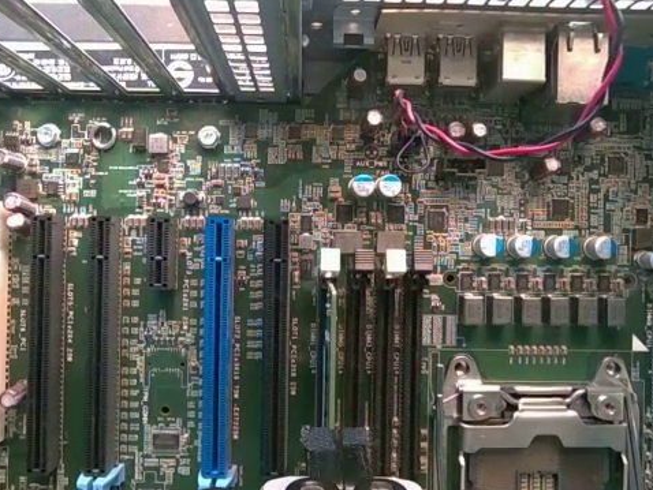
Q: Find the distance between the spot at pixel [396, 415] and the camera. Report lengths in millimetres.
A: Along the camera's viewing axis, the spot at pixel [396, 415] is 196 millimetres out.
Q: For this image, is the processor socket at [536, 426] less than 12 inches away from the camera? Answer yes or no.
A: Yes.
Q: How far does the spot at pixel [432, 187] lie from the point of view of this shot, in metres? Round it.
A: The range from the camera to the spot at pixel [432, 187] is 0.20 metres.
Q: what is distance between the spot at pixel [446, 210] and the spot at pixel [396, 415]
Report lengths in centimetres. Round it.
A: Measured point to point, the spot at pixel [446, 210] and the spot at pixel [396, 415] are 8 centimetres apart.
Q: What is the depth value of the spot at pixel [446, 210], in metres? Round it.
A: In camera coordinates, the spot at pixel [446, 210] has a depth of 0.20 metres.
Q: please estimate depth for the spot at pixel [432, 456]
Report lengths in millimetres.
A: The depth of the spot at pixel [432, 456] is 197 millimetres.
